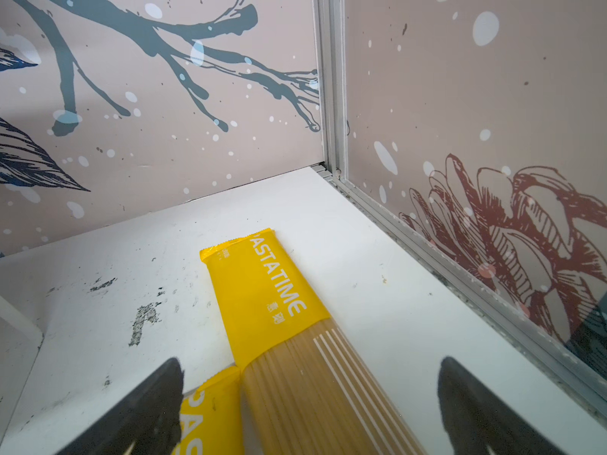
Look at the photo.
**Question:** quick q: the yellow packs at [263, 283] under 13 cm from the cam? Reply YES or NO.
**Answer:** NO.

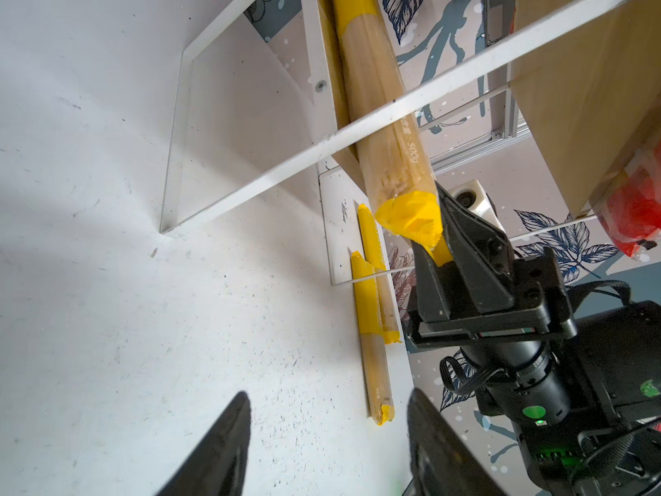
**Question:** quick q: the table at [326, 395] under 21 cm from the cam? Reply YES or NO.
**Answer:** NO.

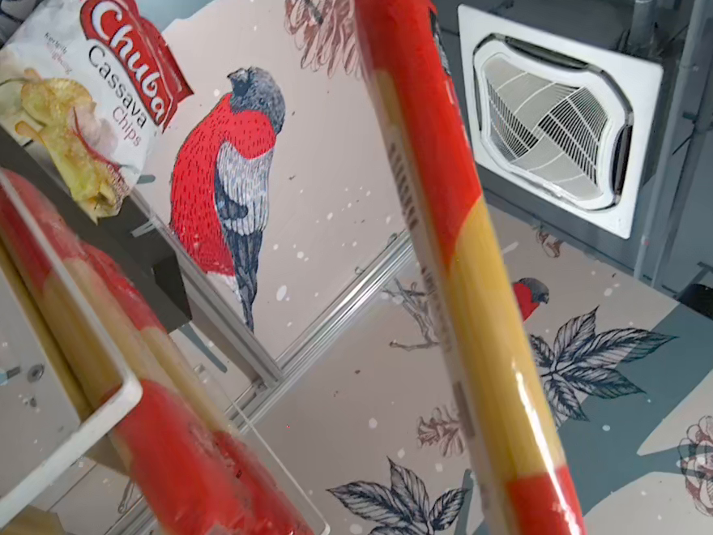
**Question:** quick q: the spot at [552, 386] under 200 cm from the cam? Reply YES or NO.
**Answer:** YES.

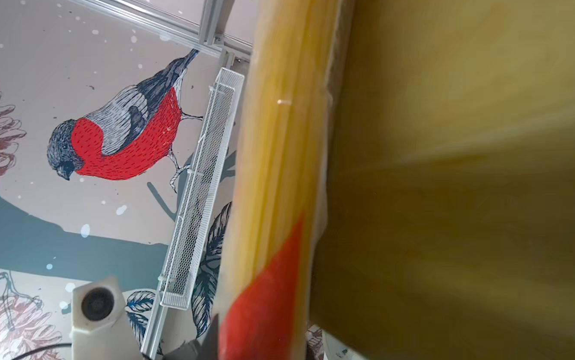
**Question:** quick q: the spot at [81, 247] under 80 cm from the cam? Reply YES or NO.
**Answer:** YES.

